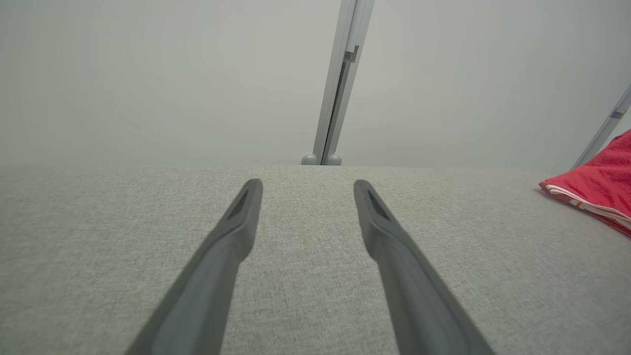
(1) Now find how far the spot at pixel (458, 119) is from the metal frame post at (340, 84).
1) 37 cm
2) 65 cm
3) 21 cm
4) 12 cm
Solution: 1) 37 cm
(2) Need the camera-distance difference: the spot at pixel (542, 149) minus the metal frame post at (340, 84).
1) 40 cm
2) 27 cm
Solution: 2) 27 cm
(3) How far into the scene is the spot at pixel (288, 327), counting from the camera?
1) 2 cm
2) 7 cm
3) 4 cm
4) 12 cm
Solution: 4) 12 cm
(4) Estimate the true distance between the spot at pixel (300, 112) and the spot at pixel (564, 110).
1) 61 cm
2) 30 cm
3) 43 cm
4) 88 cm
Solution: 4) 88 cm
(5) Would you say the spot at pixel (506, 268) or the spot at pixel (300, 112) is farther from the camera?
1) the spot at pixel (506, 268)
2) the spot at pixel (300, 112)
Solution: 2) the spot at pixel (300, 112)
(6) Between the spot at pixel (542, 149) and the spot at pixel (288, 327), what's the distance?
1) 54 cm
2) 109 cm
3) 27 cm
Solution: 2) 109 cm
